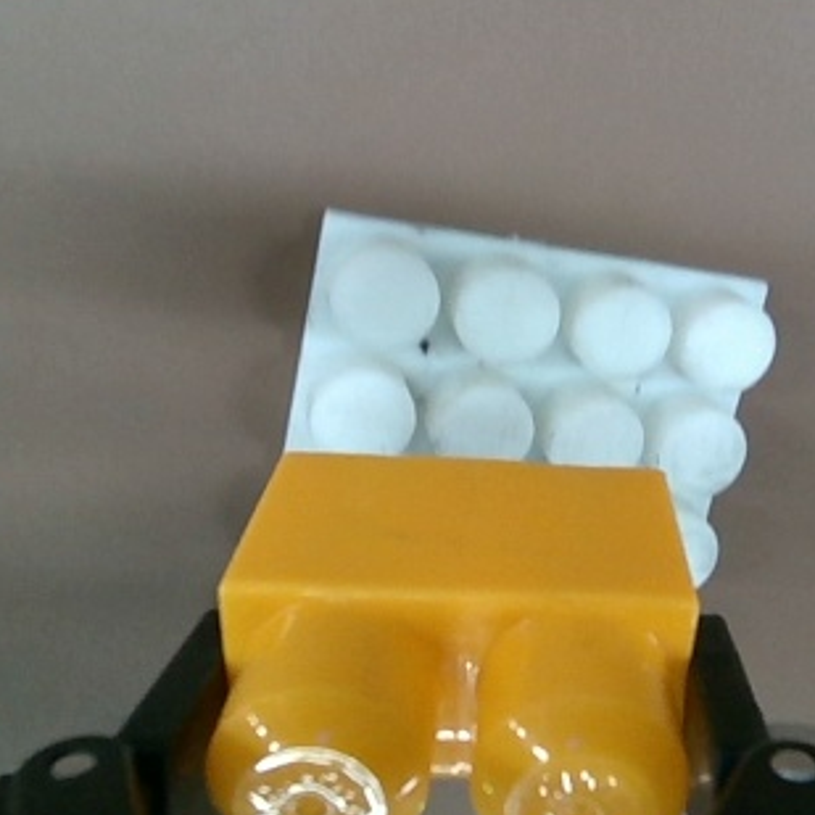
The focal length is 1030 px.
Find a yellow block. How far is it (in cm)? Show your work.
Pixel: (476, 618)
Endpoints: (226, 653), (684, 680)
Size in the image = √((684 - 226)² + (680 - 653)²) = 459 px
Physical size ≈ 5.9 cm
Depth = focal length × physical size / size in the image = 1030 × 5.9 / 459 = 13.2 cm
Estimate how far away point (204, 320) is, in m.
0.262
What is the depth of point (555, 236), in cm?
28.1
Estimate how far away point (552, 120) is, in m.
0.272
